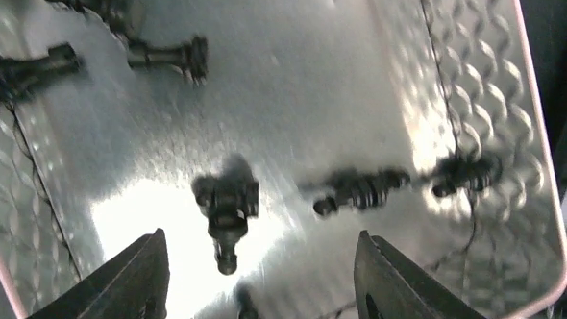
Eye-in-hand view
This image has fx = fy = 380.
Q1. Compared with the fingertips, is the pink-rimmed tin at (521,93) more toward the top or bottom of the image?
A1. top

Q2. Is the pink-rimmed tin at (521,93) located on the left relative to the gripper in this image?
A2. no

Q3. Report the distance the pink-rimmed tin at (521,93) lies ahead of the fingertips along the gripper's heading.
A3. around 5.6 centimetres

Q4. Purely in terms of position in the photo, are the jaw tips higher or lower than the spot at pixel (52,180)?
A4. lower

